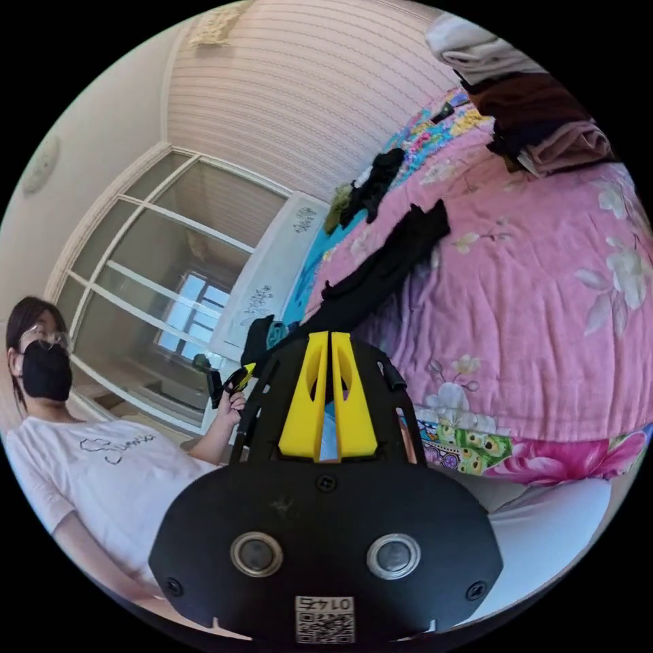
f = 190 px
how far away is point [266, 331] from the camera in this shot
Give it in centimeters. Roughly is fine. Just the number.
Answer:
93
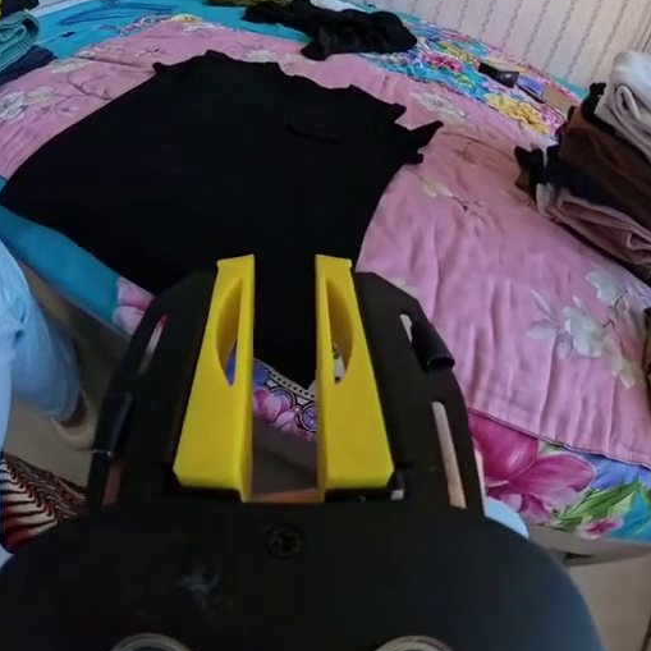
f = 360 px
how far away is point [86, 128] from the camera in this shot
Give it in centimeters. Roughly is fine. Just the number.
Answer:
39
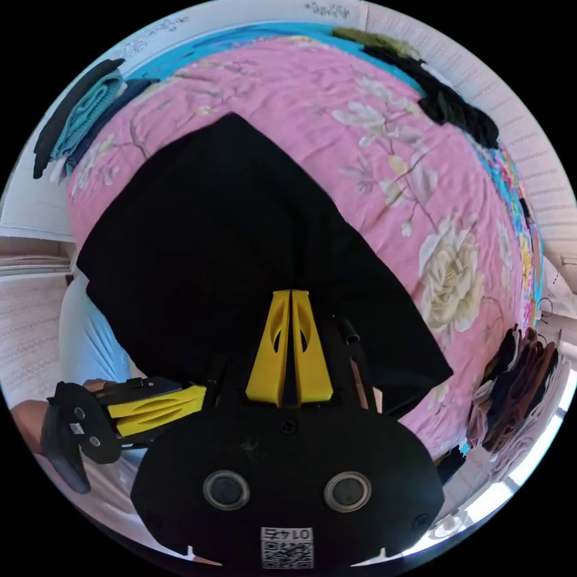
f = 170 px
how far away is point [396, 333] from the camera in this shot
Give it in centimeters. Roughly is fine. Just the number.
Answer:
16
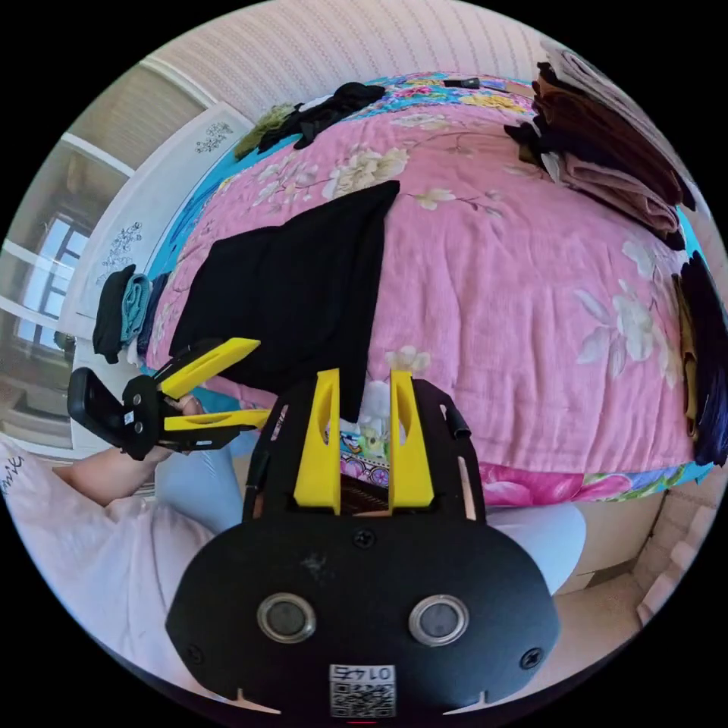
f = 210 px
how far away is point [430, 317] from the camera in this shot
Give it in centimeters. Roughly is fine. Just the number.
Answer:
19
